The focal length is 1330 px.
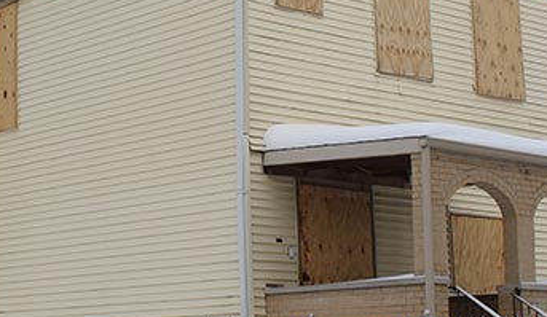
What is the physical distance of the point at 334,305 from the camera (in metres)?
15.5

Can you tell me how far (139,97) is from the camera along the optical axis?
17.7 m

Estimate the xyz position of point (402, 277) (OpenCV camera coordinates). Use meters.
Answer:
(1.42, 1.32, 14.81)

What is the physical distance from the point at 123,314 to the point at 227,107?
321cm

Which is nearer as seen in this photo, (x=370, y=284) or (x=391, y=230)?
(x=370, y=284)

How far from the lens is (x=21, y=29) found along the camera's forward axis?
19.7 metres

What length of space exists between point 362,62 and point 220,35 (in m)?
2.23

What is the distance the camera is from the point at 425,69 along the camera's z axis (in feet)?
61.6

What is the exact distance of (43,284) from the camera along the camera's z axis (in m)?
18.8

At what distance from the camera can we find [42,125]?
62.7 feet

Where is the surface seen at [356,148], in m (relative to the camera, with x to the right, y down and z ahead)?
(0.95, -0.11, 15.40)

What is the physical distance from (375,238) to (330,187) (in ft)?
3.54

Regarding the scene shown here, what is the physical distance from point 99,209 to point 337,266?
3390mm

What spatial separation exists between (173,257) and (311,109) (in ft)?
8.57

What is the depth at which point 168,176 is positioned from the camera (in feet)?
56.4

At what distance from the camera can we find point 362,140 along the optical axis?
15392 millimetres

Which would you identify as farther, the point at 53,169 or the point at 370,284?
the point at 53,169

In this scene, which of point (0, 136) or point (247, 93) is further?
point (0, 136)

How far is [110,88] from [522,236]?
19.5 feet

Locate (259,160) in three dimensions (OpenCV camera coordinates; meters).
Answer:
(-0.18, 0.02, 16.35)

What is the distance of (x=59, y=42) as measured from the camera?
19039 millimetres
